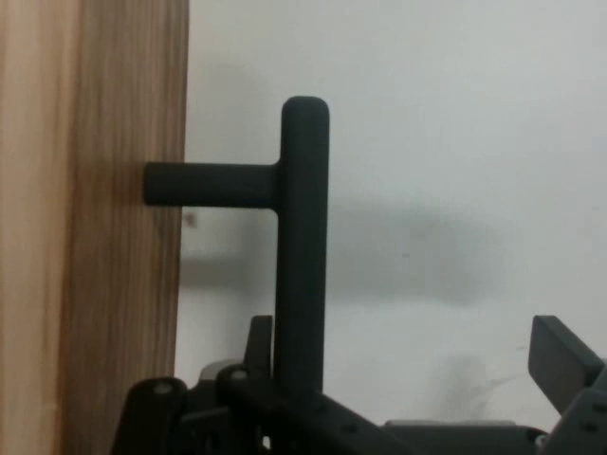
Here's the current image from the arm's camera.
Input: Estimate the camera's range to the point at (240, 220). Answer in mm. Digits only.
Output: 249
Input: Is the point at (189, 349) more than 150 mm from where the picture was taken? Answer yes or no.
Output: Yes
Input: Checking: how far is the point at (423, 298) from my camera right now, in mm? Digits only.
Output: 247
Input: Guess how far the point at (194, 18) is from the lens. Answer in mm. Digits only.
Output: 256
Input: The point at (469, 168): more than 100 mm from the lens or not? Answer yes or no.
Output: Yes
